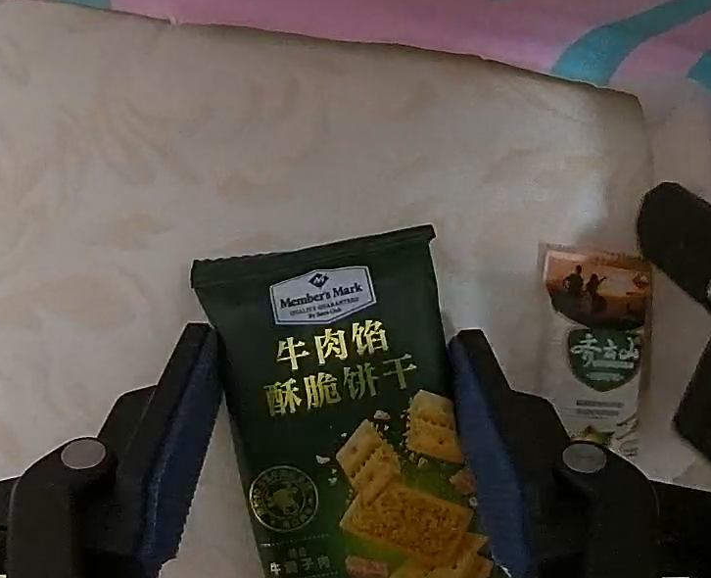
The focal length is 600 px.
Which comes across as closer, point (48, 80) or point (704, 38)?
point (704, 38)

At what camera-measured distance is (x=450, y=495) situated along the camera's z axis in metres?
0.110

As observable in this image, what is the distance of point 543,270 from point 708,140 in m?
0.050

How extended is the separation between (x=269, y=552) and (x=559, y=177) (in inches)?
4.04

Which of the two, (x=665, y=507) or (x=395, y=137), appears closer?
(x=665, y=507)

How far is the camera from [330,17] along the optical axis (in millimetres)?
124

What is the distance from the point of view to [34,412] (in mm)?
117

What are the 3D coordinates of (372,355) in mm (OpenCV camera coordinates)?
(3, 12, 113)

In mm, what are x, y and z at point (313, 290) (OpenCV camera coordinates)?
(-8, 0, 115)

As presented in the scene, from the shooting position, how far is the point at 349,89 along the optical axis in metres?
0.134

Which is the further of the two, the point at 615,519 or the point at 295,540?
the point at 295,540

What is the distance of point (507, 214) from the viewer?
0.130 metres

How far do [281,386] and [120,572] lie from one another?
0.051 metres

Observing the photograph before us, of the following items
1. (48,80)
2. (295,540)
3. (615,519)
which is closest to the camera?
(615,519)

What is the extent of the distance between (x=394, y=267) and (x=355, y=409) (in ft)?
0.092

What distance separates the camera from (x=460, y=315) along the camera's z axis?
0.414 feet

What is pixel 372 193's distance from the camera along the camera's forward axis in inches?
5.12

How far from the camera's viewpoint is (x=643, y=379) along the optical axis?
119 mm

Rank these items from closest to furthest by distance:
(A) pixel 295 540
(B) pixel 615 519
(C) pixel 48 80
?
(B) pixel 615 519, (A) pixel 295 540, (C) pixel 48 80

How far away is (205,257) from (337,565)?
0.227 feet

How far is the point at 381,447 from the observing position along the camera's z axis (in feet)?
0.363

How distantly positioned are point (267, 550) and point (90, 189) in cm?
8.7

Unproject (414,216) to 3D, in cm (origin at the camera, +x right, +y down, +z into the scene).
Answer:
(1.3, -1.5, 12.9)
